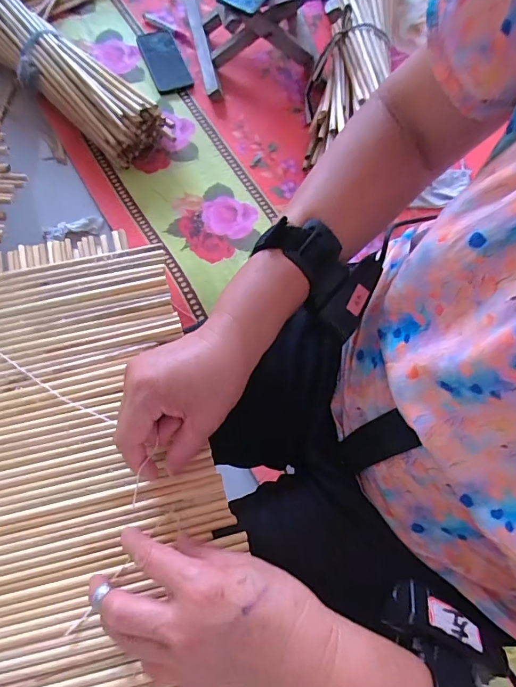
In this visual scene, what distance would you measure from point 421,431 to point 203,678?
20.0 cm

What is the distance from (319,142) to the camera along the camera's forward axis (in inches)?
33.36

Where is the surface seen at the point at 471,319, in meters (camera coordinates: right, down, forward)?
(0.118, -0.011, 0.259)

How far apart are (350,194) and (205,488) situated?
24.4 centimetres

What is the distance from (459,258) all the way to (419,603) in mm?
210

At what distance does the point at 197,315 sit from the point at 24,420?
40.8 cm

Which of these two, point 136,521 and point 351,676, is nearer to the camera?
point 351,676

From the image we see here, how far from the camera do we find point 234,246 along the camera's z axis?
0.775 metres

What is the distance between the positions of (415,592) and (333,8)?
2.978 feet

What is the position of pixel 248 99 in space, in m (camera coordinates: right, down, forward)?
(-0.028, -0.483, 0.911)

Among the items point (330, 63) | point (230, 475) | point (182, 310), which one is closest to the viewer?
point (230, 475)

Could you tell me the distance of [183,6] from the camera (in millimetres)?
949

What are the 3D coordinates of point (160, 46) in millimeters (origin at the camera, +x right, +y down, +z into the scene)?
(-205, -591, 902)

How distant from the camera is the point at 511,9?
23.4cm

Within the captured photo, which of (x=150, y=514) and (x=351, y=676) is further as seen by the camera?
(x=150, y=514)

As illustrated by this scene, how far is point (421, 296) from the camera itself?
11.52 inches

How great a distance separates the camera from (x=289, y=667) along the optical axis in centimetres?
22.3

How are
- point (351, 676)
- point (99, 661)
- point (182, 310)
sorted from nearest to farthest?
point (351, 676), point (99, 661), point (182, 310)

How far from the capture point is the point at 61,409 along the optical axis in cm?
33.0

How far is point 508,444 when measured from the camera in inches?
10.02

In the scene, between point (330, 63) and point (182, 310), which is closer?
point (182, 310)

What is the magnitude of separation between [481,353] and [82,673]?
0.328 meters

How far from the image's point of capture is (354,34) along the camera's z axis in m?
0.868
